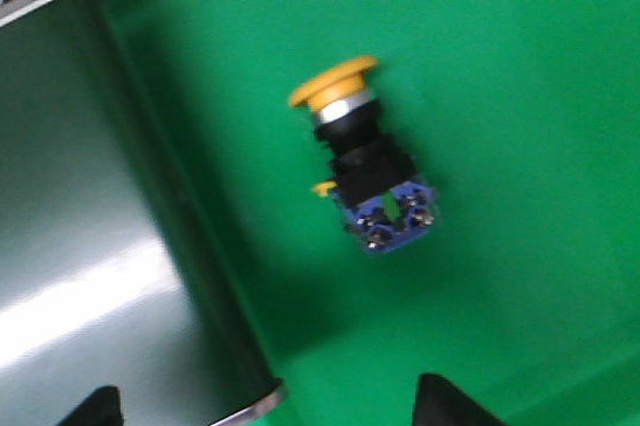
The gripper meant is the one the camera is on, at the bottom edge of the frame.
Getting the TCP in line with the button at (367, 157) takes 4.0 centimetres right and 3.2 centimetres up.
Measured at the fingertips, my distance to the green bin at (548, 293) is 18.8 centimetres.
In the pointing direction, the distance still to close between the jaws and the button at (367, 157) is 13.1 centimetres.
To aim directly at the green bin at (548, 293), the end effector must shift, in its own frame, down.
